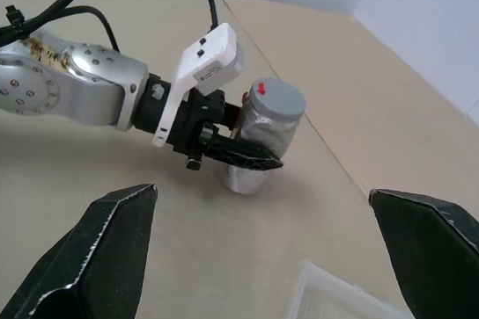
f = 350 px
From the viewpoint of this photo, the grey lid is 30 centimetres away.
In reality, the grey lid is 5 centimetres wide.
